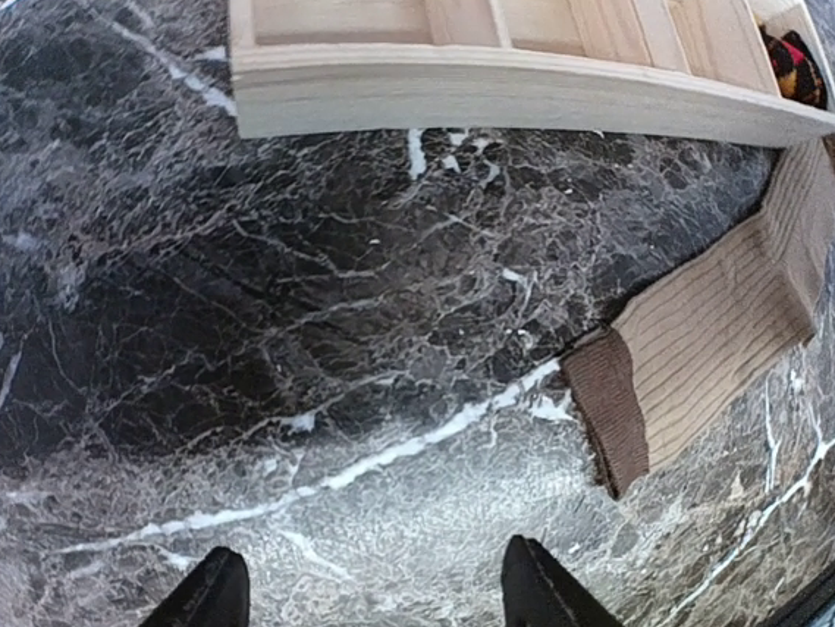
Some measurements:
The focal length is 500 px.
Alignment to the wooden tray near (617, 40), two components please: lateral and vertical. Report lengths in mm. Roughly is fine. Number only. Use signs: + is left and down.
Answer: -103, -117
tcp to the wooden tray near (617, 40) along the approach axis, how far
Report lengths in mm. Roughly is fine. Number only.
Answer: 142
